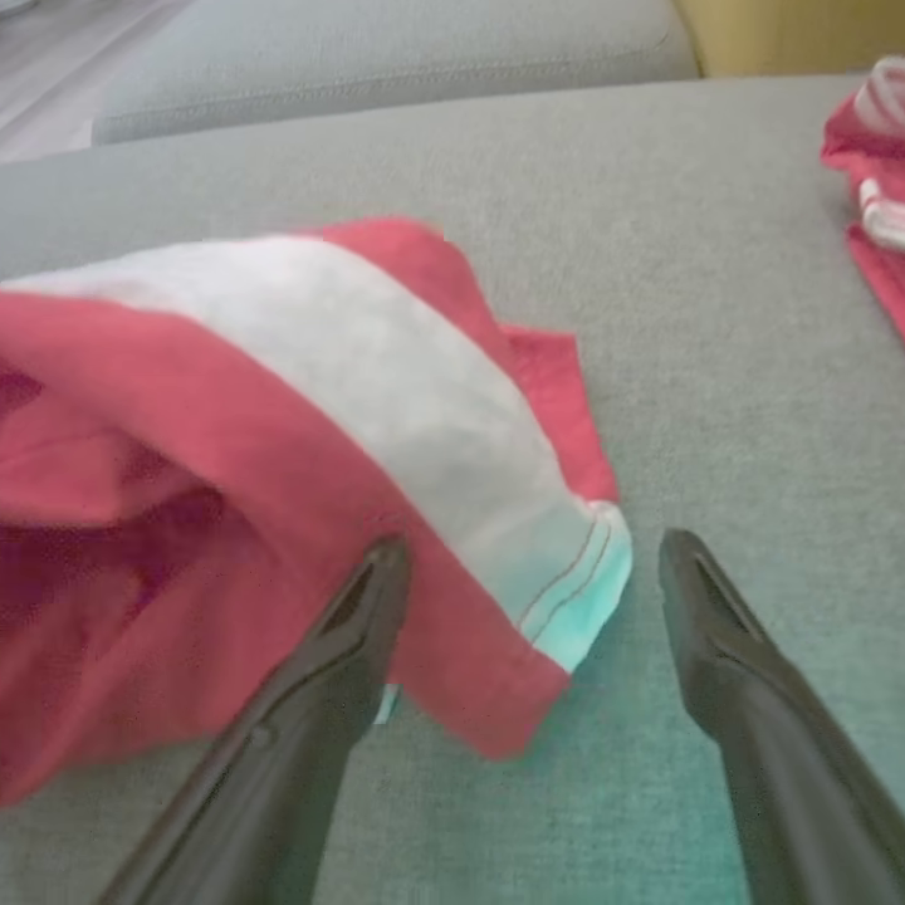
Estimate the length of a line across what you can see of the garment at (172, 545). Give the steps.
Physical span ~ 9.8 cm
Opposite edges: (143, 252), (191, 737)
Span in pixels = sqrt((191 - 143)**2 + (737 - 252)**2) = 487 px
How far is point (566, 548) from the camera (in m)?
0.130
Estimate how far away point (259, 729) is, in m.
0.070
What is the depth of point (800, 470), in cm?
16.3
